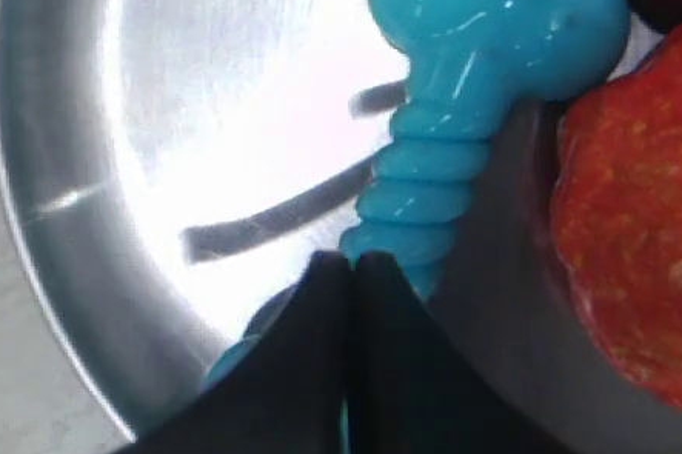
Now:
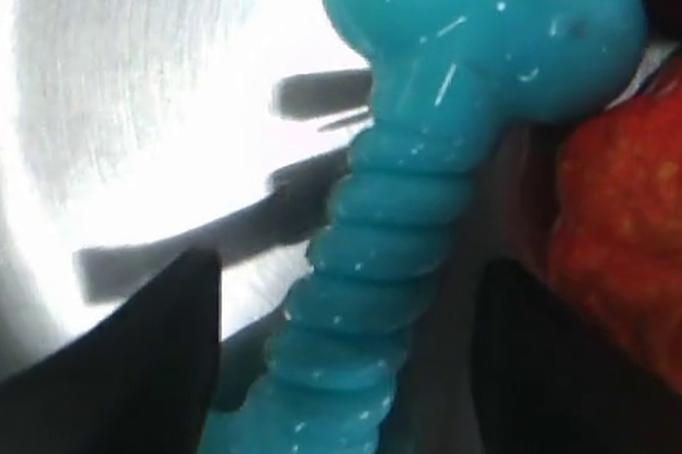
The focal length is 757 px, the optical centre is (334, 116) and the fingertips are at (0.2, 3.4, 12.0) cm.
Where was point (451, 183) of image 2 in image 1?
[473, 147]
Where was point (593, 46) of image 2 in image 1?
[586, 36]
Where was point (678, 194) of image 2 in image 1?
[646, 145]
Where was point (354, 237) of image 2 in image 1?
[394, 190]
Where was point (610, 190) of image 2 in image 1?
[597, 146]
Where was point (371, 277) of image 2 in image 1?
[408, 221]
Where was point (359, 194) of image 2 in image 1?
[398, 155]
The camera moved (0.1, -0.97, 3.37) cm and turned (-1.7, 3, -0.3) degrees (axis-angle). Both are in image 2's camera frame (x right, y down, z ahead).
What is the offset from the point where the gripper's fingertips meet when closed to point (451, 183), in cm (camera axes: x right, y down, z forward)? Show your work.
Same point in image 1: (473, 147)
Lens distortion: small
With the camera's turn undone = (473, 147) rotated by (1.7, -3, 0.3) degrees = (432, 125)
Disparity in y = 125 − 183 = -58 px
Pixels from centre = 125 − 116 = 9 px
Depth = (focal length × move down − pixels from centre × move ahead) ÷ disparity = (757 × (-0.97) − 9 × 3.37) ÷ (-58) = (-734.29 − 30.33) ÷ (-58) = -764.62 ÷ (-58) = 13.2 cm
Right of the camera = (x − centre x) × depth ÷ focal length = (451 − 334) × 13.2 ÷ 757 = 2.0 cm
Down from the camera = (y − centre y) × depth ÷ focal length = (183 − 116) × 13.2 ÷ 757 = 1.2 cm
From the fingertips = (right, down, depth) − fingertips = (2.0, 1.2, 13.2) − (0.2, 3.4, 12.0) = (1.8, -2.2, 1.2) cm
Between the fingers? no
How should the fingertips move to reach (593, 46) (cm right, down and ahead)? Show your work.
Same point in image 1: (586, 36)
Lens distortion: small
With the camera's turn undone = (586, 36) rotated by (1.7, -3, 0.3) degrees = (544, 16)
Disparity in x = 544 − 593 = -49 px
Pixels from centre = 544 − 334 = 210 px
Depth = (focal length × move right − pixels from centre × move ahead) ÷ disparity = (757 × 0.1 − 210 × 3.37) ÷ (-49) = (75.7 − 707.7) ÷ (-49) = -632 ÷ (-49) = 12.9 cm
Right of the camera = (x − centre x) × depth ÷ focal length = (593 − 334) × 12.9 ÷ 757 = 4.4 cm
Down from the camera = (y − centre y) × depth ÷ focal length = (46 − 116) × 12.9 ÷ 757 = -1.2 cm
From the fingertips = (right, down, depth) − fingertips = (4.4, -1.2, 12.9) − (0.2, 3.4, 12.0) = (4.2, -4.6, 0.9) cm
Between the fingers? no
